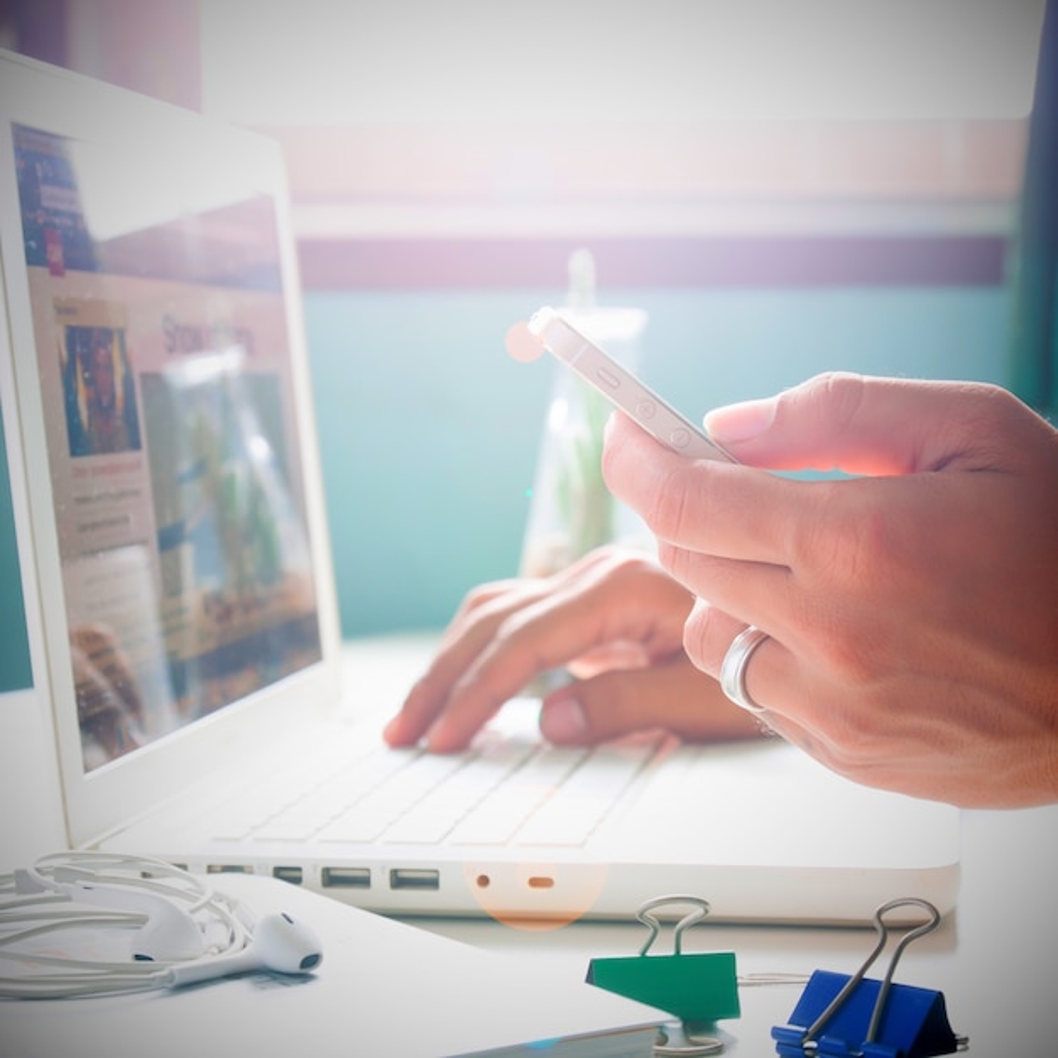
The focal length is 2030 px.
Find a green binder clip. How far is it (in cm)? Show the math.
Position in the image: (673, 972)
Opposite edges: (594, 959), (737, 998)
Size in pixels = √((737 − 594)² + (998 − 959)²) = 148 px
Actual size ≈ 3.2 cm
Distance from the camera = focal length × actual size ÷ size in pixels = 2030 × 3.2 ÷ 148 = 43.9 cm
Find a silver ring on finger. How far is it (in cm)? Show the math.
Position in the image: (739, 668)
Opposite edges: (737, 705), (747, 626)
Size in pixels = √((747 − 737)² + (705 − 626)²) = 80 px
Actual size ≈ 1.9 cm
Distance from the camera = focal length × actual size ÷ size in pixels = 2030 × 1.9 ÷ 80 = 48.2 cm
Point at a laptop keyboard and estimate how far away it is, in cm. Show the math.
Position in the image: (443, 796)
Opposite edges: (213, 817), (646, 766)
Size in pixels = √((646 − 213)² + (817 − 766)²) = 436 px
Actual size ≈ 12.5 cm
Distance from the camera = focal length × actual size ÷ size in pixels = 2030 × 12.5 ÷ 436 = 58.2 cm
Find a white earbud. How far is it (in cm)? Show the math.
Position in the image: (259, 954)
Opposite edges: (164, 979), (316, 938)
Size in pixels = √((316 − 164)² + (979 − 938)²) = 157 px
Actual size ≈ 3.4 cm
Distance from the camera = focal length × actual size ÷ size in pixels = 2030 × 3.4 ÷ 157 = 44.0 cm
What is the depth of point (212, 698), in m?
0.63
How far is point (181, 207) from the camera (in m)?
0.64
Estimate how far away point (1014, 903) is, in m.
0.52
